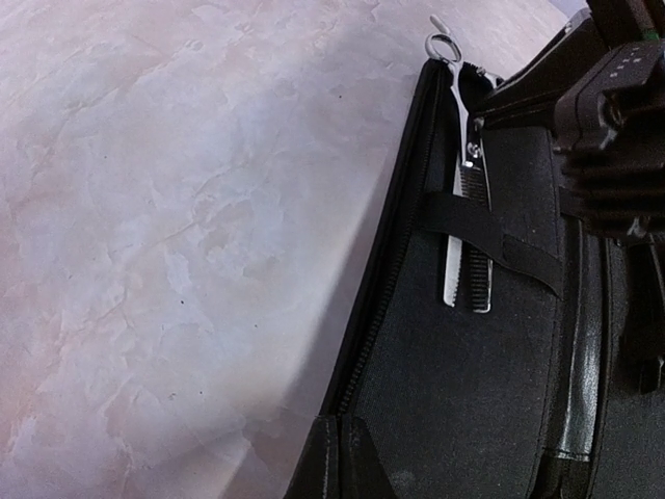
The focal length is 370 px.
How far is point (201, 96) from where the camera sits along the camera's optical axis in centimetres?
13.8

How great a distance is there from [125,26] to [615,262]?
0.962 feet

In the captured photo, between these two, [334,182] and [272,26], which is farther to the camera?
[272,26]

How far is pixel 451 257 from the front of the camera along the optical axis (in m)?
0.13

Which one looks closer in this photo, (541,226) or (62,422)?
(62,422)

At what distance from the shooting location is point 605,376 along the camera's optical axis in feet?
0.45

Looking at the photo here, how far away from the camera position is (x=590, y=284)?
0.507 feet

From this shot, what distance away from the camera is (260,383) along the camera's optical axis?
106 millimetres

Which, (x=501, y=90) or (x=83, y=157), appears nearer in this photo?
(x=83, y=157)

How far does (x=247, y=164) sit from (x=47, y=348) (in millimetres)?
97

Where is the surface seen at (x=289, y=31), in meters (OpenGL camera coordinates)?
(-0.023, 0.114, -0.167)

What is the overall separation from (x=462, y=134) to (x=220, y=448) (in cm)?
15.7

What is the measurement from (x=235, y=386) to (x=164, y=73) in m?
0.13

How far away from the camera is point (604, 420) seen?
0.13 m

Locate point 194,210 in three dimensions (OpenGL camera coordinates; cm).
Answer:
(-4.8, 1.4, -12.0)

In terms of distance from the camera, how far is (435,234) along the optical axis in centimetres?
13.6

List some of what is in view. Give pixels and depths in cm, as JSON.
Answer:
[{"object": "black elastic strap", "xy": [488, 234], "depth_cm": 13.9}]

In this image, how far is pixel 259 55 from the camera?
15.5 centimetres
